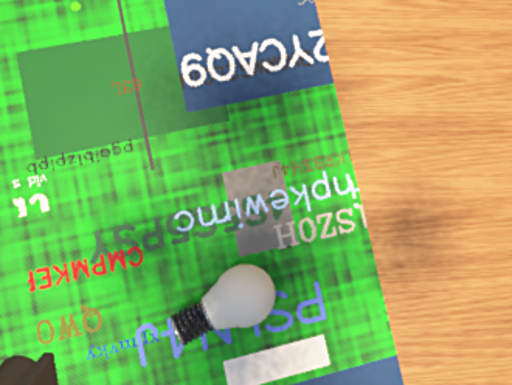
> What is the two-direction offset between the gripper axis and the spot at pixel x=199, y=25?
left 3.3 inches, up 1.5 inches
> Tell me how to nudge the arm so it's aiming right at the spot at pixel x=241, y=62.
left 2.4 inches, up 0.7 inches
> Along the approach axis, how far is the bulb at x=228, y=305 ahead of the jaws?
6.8 inches
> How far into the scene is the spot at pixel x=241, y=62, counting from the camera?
13.6 inches
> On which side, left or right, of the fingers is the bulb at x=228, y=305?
left
